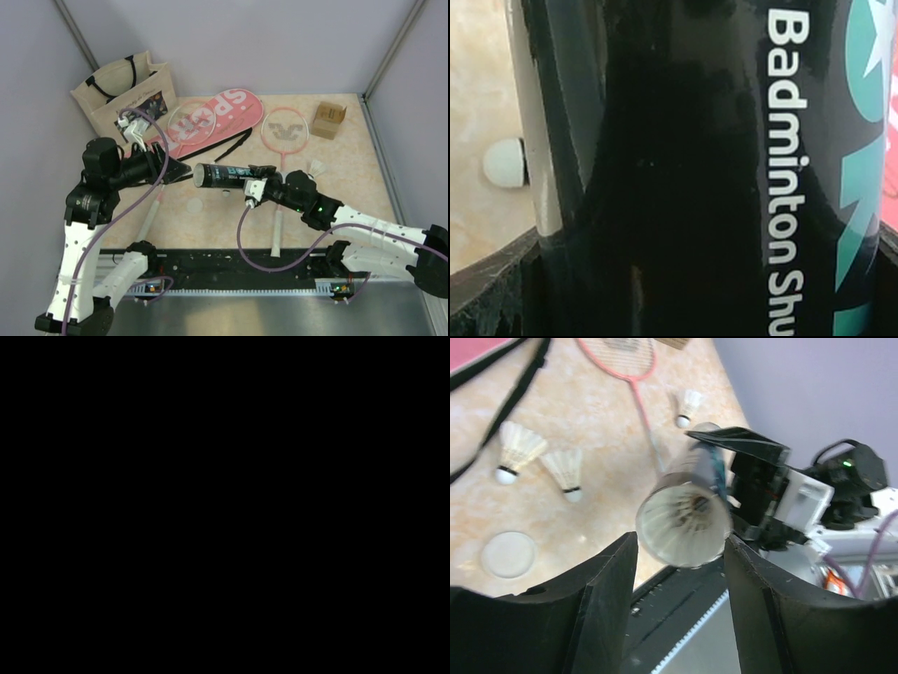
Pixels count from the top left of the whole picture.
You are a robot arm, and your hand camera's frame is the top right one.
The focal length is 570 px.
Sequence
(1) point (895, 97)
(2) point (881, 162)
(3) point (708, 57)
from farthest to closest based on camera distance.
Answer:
(1) point (895, 97)
(2) point (881, 162)
(3) point (708, 57)

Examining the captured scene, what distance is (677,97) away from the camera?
7.9 centimetres

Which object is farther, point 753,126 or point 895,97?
point 895,97

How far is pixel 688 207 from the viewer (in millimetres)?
84

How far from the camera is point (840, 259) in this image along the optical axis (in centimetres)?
9.3

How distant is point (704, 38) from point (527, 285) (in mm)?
58

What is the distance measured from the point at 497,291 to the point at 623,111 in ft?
0.122

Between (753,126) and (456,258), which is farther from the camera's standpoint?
(456,258)

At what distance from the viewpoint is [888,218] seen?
0.489 meters

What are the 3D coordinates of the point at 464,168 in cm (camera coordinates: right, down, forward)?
(-11.2, 0.0, 31.8)

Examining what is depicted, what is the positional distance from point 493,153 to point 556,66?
0.784 ft

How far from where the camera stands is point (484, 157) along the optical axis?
315 mm

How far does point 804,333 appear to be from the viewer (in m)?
0.094

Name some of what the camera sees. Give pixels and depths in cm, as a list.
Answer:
- tube [706, 85]: 7.9 cm

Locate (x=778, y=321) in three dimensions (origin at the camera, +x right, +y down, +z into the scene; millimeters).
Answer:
(17, 25, 91)

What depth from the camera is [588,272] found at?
0.094 meters

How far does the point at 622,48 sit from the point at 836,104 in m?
0.033

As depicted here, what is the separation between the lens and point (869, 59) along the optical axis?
0.283 feet
